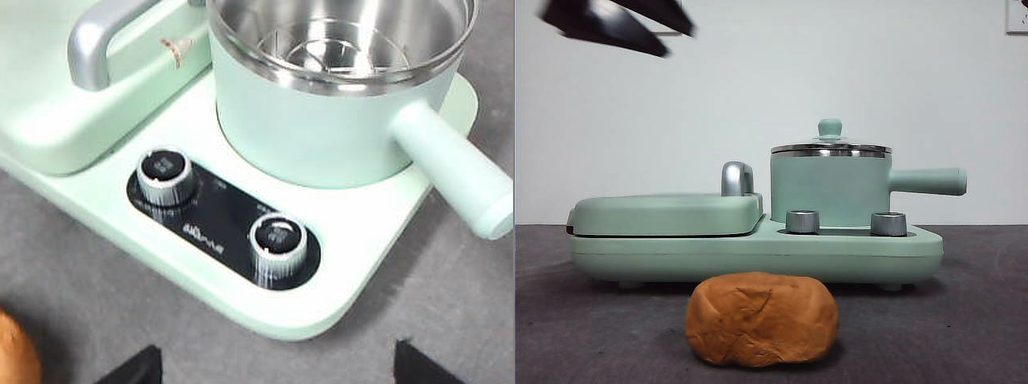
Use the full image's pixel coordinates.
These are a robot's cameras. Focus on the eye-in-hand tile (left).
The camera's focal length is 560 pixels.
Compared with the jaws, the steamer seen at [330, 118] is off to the right.
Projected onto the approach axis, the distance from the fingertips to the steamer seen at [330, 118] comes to 20 centimeters.
